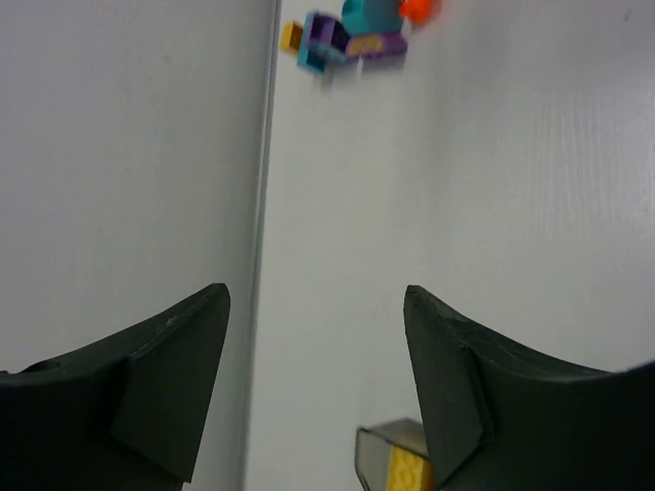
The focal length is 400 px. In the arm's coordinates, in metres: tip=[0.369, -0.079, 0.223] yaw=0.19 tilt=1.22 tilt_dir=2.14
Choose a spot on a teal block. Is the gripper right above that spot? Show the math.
Teal block: pixel (364, 17)
Going straight down, the gripper lands at: (534, 307)
Gap right in the picture ~ -0.113 m
Gap up in the picture ~ 0.283 m
Picture right, in the arm's axes = (cos(yaw), sin(yaw)) = (cos(0.19), sin(0.19)) = (0.982, 0.189)
Picture up, in the arm's axes = (-sin(yaw), cos(yaw)) = (-0.189, 0.982)
Move = gap right * picture right + gap up * picture up = -0.113 * (0.982, 0.189) + 0.283 * (-0.189, 0.982) = (-0.164, 0.257) m
Goal = tip + move = (0.369, -0.079) + (-0.164, 0.257) = (0.205, 0.178) m
Distance to move = sqrt((-0.164)**2 + 0.257**2) = 0.305 m
Lined up (within 0.02 m)? 0.305 >= 0.02, so no
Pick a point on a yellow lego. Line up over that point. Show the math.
Yellow lego: pixel (292, 35)
Going straight down, the gripper lands at: (534, 307)
Gap right in the picture ~ -0.220 m
Gap up in the picture ~ 0.322 m
Picture right, in the arm's axes = (cos(yaw), sin(yaw)) = (cos(0.19), sin(0.19)) = (0.982, 0.189)
Picture up, in the arm's axes = (-sin(yaw), cos(yaw)) = (-0.189, 0.982)
Move = gap right * picture right + gap up * picture up = -0.220 * (0.982, 0.189) + 0.322 * (-0.189, 0.982) = (-0.277, 0.275) m
Goal = tip + move = (0.369, -0.079) + (-0.277, 0.275) = (0.092, 0.196) m
Distance to move = sqrt((-0.277)**2 + 0.275**2) = 0.390 m
Lined up already (within 0.02 m)? 0.390 >= 0.02, so no
